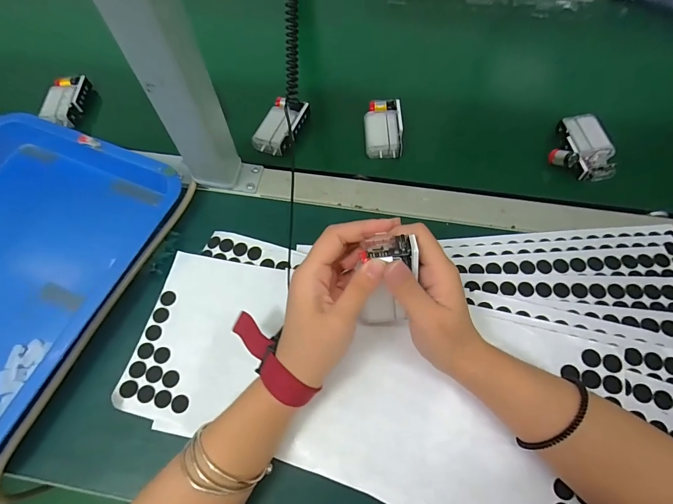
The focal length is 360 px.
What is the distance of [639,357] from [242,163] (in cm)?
43.2

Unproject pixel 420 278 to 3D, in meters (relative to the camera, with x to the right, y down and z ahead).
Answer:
(0.059, 0.018, 0.252)

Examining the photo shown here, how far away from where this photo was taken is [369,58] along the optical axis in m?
0.738

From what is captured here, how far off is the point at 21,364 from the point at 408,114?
71.4cm

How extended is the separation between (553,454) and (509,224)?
0.706 feet

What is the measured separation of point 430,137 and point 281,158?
40.6cm

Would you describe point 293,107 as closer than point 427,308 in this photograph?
No

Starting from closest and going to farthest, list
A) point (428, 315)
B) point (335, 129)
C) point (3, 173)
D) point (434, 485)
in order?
point (428, 315) → point (434, 485) → point (3, 173) → point (335, 129)

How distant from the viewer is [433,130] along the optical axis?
715 mm

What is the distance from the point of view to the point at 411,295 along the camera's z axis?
0.239m

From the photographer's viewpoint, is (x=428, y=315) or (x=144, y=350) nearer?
(x=428, y=315)

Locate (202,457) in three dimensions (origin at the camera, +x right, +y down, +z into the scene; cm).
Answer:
(-9.1, 13.9, 24.3)

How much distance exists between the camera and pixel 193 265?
0.359m

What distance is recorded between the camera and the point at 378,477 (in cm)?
27.2

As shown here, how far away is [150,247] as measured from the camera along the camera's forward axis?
375mm

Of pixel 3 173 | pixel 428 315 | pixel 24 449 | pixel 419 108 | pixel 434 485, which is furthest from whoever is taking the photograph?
pixel 419 108

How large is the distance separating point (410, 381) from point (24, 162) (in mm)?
499

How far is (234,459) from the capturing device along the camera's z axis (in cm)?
24.3

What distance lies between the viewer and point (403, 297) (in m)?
0.238

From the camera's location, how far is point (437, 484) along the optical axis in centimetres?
26.6

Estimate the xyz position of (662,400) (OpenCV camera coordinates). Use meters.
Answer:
(0.266, 0.122, 0.294)

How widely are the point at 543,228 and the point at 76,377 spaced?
47.8cm

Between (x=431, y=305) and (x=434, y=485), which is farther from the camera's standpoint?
(x=434, y=485)
